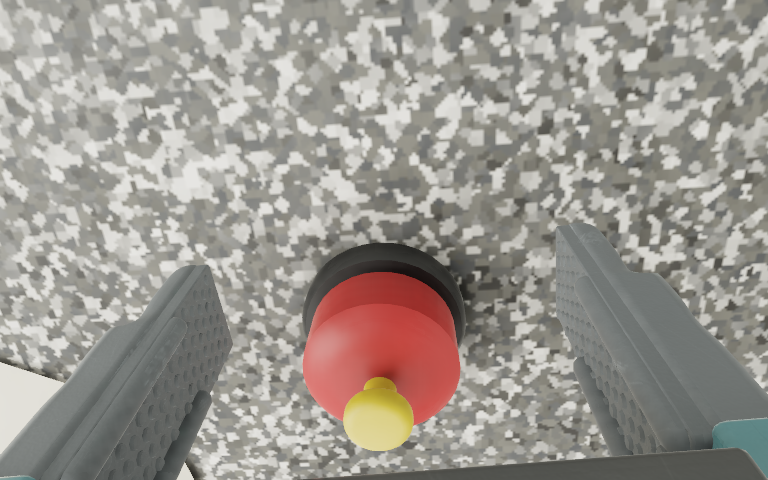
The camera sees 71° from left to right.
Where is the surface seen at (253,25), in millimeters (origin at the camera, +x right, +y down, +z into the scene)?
(-43, -71, 178)

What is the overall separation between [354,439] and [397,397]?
0.064 feet

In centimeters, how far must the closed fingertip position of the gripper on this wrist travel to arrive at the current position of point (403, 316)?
2.9

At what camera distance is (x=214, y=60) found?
0.601ft

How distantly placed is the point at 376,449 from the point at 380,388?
0.066ft

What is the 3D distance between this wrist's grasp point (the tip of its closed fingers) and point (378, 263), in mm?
49

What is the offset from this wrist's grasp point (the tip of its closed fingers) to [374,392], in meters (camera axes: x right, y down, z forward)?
(-0.003, 0.033, 0.012)

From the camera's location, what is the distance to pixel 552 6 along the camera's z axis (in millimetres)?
173

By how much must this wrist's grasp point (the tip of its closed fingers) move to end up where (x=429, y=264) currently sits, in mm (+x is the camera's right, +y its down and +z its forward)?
(17, -4, 52)

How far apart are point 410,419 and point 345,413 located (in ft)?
0.066

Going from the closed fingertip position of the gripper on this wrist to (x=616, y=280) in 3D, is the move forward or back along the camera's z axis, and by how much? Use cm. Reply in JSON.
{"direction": "back", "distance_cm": 4.0}

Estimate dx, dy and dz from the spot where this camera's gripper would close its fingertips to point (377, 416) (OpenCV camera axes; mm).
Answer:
(-2, 40, 10)

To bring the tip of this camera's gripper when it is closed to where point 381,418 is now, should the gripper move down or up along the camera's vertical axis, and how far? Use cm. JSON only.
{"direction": "down", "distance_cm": 4.1}

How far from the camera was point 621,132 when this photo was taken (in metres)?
0.189

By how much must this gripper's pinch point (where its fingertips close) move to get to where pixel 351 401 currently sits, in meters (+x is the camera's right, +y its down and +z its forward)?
(-0.010, 0.036, 0.014)

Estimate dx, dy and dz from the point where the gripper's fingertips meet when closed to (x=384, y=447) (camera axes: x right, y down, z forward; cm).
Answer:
(0.0, 5.1, 1.6)

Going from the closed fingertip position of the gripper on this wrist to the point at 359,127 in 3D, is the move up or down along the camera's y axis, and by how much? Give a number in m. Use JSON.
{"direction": "up", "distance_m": 0.054}

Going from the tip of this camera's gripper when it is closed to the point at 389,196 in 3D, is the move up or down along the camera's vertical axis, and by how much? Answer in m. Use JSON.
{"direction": "up", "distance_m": 0.030}

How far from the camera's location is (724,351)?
0.090 m

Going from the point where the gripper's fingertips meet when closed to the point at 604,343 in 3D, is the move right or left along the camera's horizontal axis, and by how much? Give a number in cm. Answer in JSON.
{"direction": "right", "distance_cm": 4.2}
